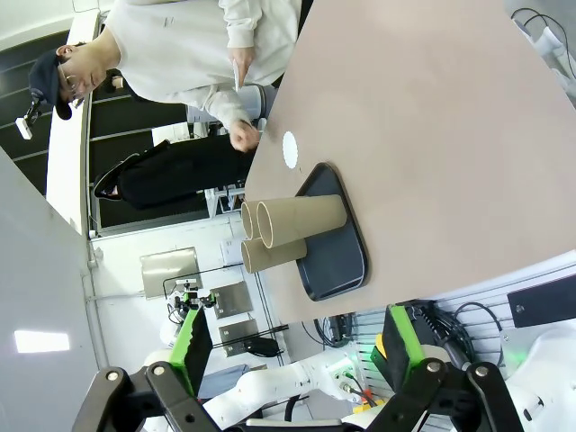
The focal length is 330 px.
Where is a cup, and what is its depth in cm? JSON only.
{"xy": [286, 220], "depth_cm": 56.5}
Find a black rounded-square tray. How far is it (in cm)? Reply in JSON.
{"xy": [333, 269], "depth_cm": 71.8}
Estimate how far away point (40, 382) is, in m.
1.81
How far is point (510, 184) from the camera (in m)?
0.29
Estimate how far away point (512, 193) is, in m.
0.29
